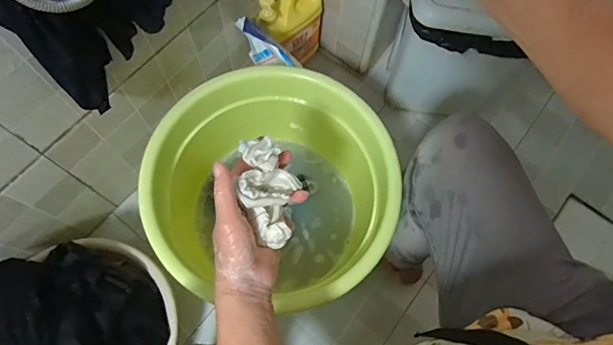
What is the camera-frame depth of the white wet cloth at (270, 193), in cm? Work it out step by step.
Edge pixels: (241, 140), (287, 242)
Physical size across the view ≈ 11.3 cm
Size in pixels = √((287 - 241)² + (242 - 140)²) = 112 px
Focal length ≈ 420 px
Distance from the camera = focal length · physical size / size in pixels = 420 · 11.3 / 112 = 42.4 cm
